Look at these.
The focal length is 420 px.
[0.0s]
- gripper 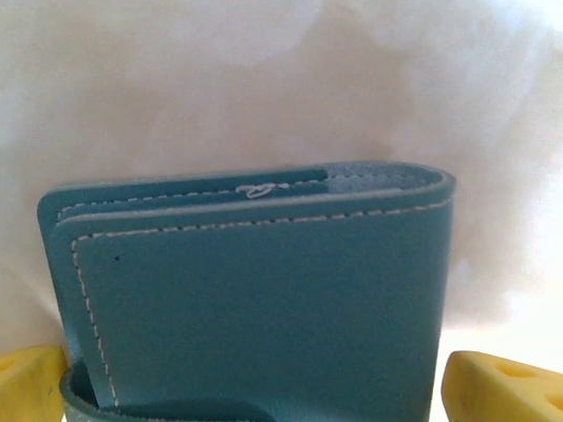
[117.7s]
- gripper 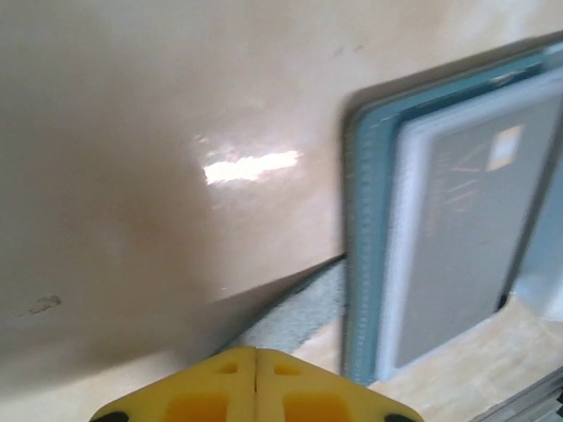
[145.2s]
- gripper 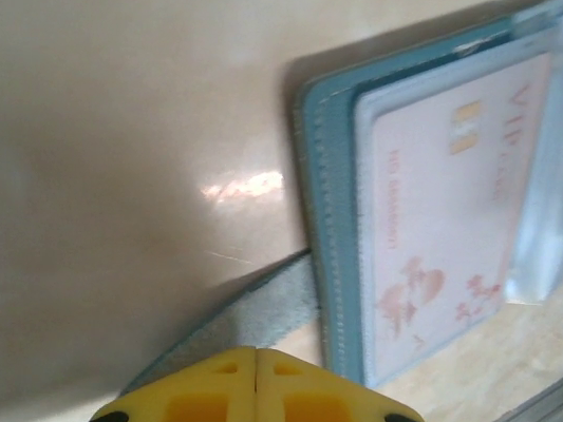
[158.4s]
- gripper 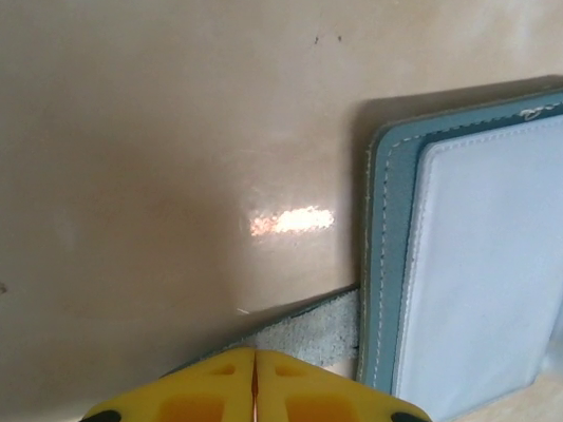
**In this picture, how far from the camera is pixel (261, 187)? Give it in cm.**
approximately 8.2 centimeters

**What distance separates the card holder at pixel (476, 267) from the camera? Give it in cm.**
approximately 10.8 centimeters

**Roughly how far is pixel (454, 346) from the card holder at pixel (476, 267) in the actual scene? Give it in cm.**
approximately 2.5 centimeters

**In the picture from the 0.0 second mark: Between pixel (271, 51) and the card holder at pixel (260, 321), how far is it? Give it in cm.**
approximately 5.0 centimeters

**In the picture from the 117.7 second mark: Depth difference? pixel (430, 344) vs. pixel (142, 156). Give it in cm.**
approximately 8.2 centimeters

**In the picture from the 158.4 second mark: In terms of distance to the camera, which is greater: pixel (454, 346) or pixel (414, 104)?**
pixel (454, 346)

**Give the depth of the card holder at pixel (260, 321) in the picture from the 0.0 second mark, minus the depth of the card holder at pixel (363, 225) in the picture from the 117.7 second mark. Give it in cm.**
-2.8 centimeters

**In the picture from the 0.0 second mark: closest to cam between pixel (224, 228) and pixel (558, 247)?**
pixel (224, 228)

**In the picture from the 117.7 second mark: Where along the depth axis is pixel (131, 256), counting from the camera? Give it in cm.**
approximately 7.8 centimeters

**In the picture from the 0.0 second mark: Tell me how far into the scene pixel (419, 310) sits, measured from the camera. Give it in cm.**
approximately 7.7 centimeters

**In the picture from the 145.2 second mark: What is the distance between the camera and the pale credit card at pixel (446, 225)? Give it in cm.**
approximately 11.4 centimeters

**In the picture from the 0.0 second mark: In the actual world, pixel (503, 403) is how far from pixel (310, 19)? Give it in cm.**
approximately 7.8 centimeters

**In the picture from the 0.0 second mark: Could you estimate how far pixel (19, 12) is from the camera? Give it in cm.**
approximately 6.9 centimeters

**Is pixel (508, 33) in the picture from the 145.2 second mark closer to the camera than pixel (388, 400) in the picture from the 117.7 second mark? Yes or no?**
no

